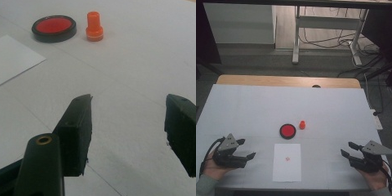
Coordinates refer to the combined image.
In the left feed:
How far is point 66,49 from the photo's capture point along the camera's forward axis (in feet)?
0.872

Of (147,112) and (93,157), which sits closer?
(93,157)

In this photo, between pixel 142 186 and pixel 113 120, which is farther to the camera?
pixel 113 120

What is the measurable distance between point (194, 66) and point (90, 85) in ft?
0.441

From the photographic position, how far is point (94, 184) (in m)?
0.137

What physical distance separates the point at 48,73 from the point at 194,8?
0.315 meters

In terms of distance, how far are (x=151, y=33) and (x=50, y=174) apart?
0.284 meters

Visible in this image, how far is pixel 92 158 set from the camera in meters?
0.151

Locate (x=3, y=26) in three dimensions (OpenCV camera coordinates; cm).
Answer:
(-16.5, -12.5, 33.0)

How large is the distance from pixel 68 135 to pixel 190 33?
28.6 centimetres

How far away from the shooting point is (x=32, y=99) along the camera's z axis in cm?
20.2

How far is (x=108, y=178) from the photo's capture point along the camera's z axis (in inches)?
5.46

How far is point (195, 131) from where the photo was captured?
0.068 metres

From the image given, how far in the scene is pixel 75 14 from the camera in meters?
0.351

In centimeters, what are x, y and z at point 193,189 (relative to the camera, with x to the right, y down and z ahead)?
(7.1, 6.8, 12.8)

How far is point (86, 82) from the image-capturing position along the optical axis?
215 millimetres
